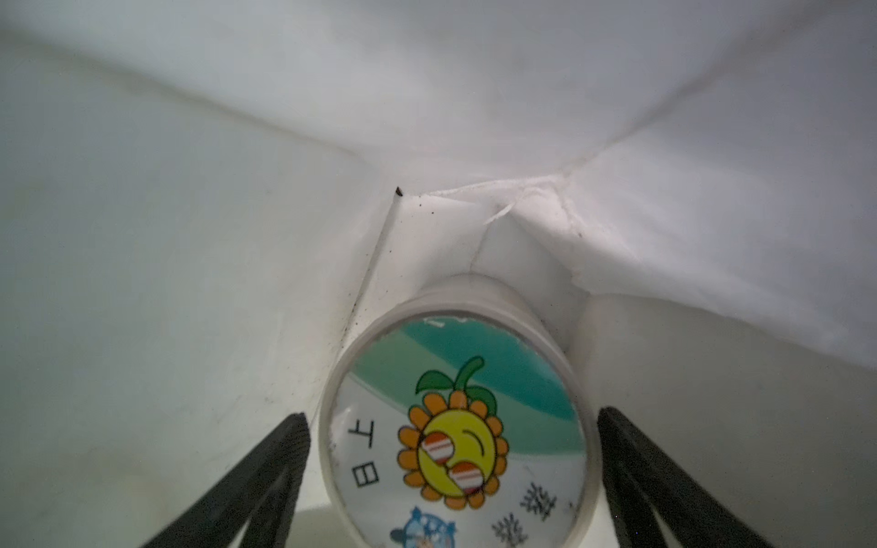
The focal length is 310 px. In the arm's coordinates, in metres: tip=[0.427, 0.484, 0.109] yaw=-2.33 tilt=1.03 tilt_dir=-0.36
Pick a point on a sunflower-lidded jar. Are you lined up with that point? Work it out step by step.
Sunflower-lidded jar: at (461, 448)
Spot straight below the gripper: (453, 441)
Offset right in the picture: about 0.002 m
Offset up in the picture: about -0.002 m
Picture right, in the arm's axes = (cos(yaw), sin(yaw)) = (cos(-2.33), sin(-2.33)) = (-0.688, -0.725)
Picture up, in the arm's axes = (-sin(yaw), cos(yaw)) = (0.725, -0.688)
Move = offset right * picture right + offset up * picture up = 0.002 * (-0.688, -0.725) + (-0.002) * (0.725, -0.688) = (-0.003, 0.000) m
Target = tip + move = (0.427, 0.484) + (-0.003, 0.000) = (0.424, 0.484) m
Distance to move = sqrt((-0.003)^2 + 0.000^2) = 0.003 m
Lined up (within 0.02 m)? 0.003 < 0.02, so yes
